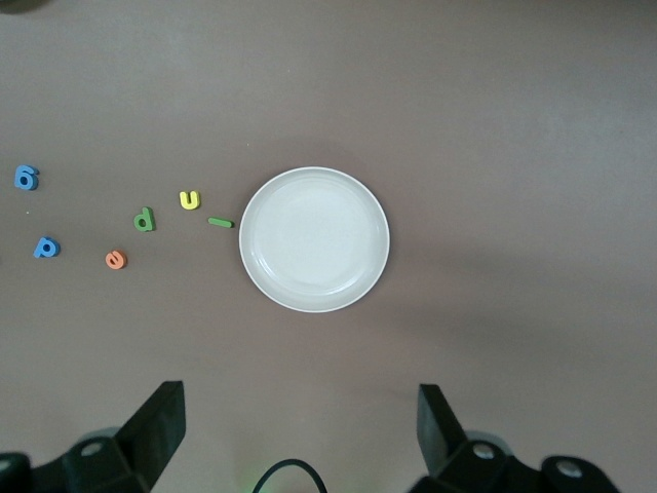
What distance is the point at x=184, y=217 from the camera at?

approximately 55.5 cm

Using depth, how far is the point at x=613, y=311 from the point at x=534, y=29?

approximately 39.0 cm

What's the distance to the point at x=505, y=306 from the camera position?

approximately 55.6 cm

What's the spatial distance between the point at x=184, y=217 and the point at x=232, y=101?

approximately 17.2 cm

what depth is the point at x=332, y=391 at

approximately 60.1 cm

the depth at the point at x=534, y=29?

approximately 47.5 cm

